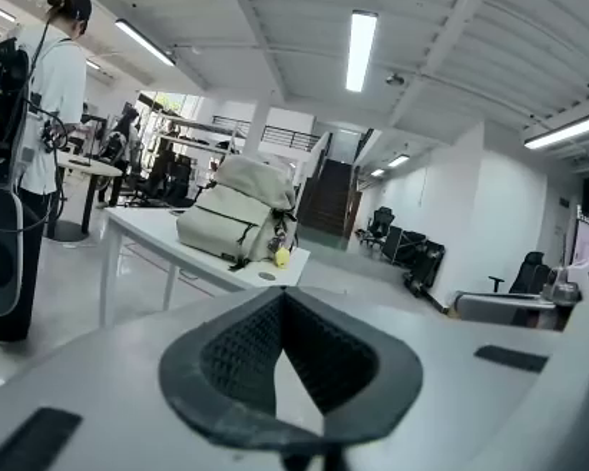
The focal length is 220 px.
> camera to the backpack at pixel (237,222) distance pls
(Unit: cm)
Around 69.1 cm.
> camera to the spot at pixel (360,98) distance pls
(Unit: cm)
Around 311.5 cm.
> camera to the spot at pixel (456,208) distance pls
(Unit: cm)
Around 312.3 cm.
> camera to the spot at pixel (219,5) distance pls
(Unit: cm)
Around 148.5 cm.
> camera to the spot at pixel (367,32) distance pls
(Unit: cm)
Around 122.5 cm.
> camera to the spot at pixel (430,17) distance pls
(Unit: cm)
Around 114.5 cm.
